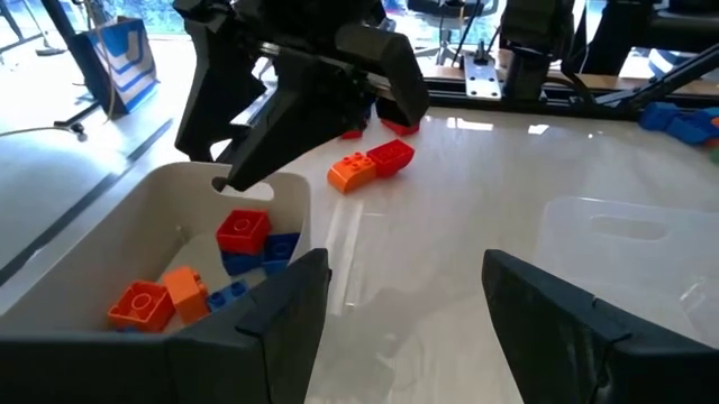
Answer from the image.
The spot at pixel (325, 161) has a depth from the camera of 45 centimetres.
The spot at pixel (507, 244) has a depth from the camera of 34 centimetres.
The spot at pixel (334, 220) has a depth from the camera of 37 centimetres.
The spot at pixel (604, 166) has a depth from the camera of 44 centimetres.
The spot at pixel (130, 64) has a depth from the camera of 247 centimetres.
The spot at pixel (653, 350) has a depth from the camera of 5 centimetres.
